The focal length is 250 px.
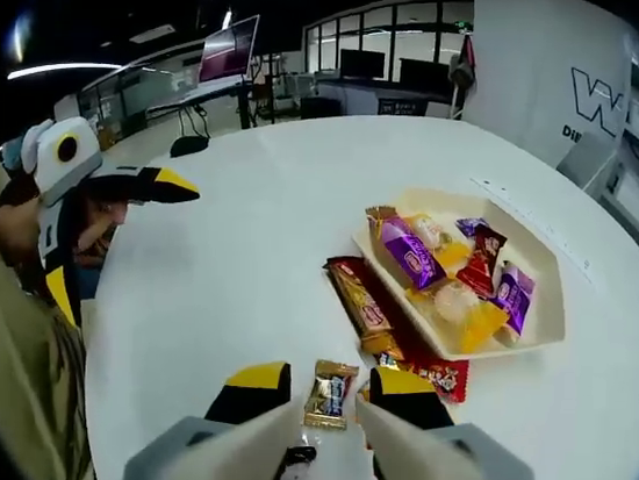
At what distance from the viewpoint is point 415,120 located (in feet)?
2.317

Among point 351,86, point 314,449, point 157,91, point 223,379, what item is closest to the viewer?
point 314,449

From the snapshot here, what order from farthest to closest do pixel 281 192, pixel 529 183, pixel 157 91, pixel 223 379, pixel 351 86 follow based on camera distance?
pixel 157 91 > pixel 351 86 > pixel 529 183 > pixel 281 192 > pixel 223 379

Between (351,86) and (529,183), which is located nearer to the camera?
(529,183)

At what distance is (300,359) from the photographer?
0.149 metres

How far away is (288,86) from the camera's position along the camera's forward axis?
3.925 meters

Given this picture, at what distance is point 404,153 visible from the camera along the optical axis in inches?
17.05

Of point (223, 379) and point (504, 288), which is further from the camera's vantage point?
point (504, 288)

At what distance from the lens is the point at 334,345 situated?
0.512ft

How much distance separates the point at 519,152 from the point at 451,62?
201.1cm

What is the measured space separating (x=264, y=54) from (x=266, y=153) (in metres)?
2.378

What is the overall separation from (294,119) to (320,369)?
153.43 inches

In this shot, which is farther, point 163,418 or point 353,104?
point 353,104

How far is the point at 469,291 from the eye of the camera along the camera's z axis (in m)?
0.152

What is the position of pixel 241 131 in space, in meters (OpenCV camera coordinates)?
(-0.205, -0.285, 0.575)

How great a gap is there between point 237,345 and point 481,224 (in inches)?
10.33

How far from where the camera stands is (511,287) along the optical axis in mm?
154

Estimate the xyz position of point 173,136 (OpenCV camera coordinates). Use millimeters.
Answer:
(-2473, -1794, 3369)

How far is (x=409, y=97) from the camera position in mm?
1859

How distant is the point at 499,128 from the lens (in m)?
1.692

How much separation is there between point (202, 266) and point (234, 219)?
0.252 feet

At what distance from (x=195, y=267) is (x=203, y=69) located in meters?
0.947

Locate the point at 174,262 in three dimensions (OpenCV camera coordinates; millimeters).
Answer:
(-148, 20, 219)
